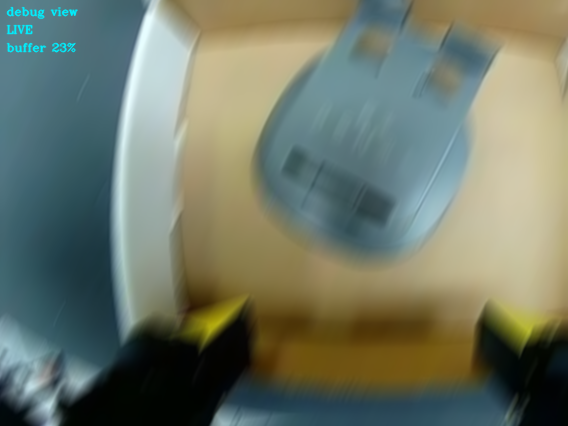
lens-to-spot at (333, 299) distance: 13.0 centimeters
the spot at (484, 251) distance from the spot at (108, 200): 18.5 centimeters
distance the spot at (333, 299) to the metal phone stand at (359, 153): 6.1 centimeters
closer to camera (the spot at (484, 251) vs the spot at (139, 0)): the spot at (484, 251)
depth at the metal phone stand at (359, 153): 10.6 centimeters
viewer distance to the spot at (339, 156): 10.8 centimeters
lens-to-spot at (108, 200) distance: 16.1 centimeters
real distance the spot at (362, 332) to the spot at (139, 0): 22.4 centimeters
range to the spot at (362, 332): 12.7 centimeters
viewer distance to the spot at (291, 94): 12.5 centimeters
